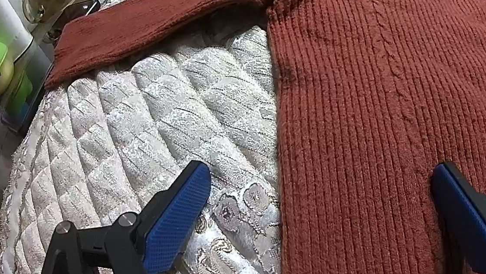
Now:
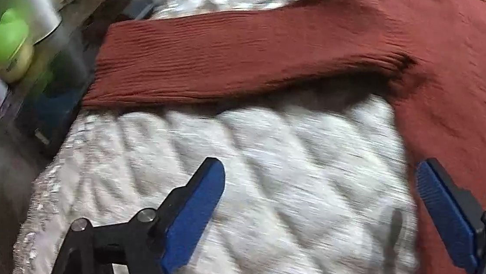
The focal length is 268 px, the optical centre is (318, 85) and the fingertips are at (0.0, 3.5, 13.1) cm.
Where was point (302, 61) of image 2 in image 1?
[186, 8]
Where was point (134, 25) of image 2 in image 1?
[81, 20]
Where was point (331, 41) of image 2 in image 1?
out of view
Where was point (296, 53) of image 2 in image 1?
[185, 5]
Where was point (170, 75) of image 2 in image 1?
[100, 46]
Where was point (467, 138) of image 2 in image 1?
[347, 45]
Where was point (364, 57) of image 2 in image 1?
out of view
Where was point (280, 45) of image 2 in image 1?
[177, 4]
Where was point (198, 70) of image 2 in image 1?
[118, 38]
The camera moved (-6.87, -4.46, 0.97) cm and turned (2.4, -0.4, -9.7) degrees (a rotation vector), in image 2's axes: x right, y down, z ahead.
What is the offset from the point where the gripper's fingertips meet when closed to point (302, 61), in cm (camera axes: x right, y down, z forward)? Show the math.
In image 1: (186, 8)
Lens distortion: too large to triangulate
Depth by eye ~ 15.0 cm
Right of the camera = (x - centre x) * depth / focal length = (302 - 318) * 15.0 / 268 = -0.9 cm
Down from the camera = (y - centre y) * depth / focal length = (61 - 85) * 15.0 / 268 = -1.3 cm
Offset = (right, down, depth) - fingertips = (-0.9, -1.3, 15.0) - (0.0, 3.5, 13.1) = (-0.9, -4.8, 1.9) cm
Would closing now pinch that exact spot? no
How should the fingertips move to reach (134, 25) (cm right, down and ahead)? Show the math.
In image 1: (81, 20)
Lens distortion: too large to triangulate
Depth by eye ~ 16.4 cm
Right of the camera ~ -13.9 cm
Down from the camera ~ -4.5 cm
Offset = (right, down, depth) - fingertips = (-13.9, -4.5, 16.4) - (0.0, 3.5, 13.1) = (-13.9, -8.0, 3.3) cm
Would closing now pinch that exact spot? no
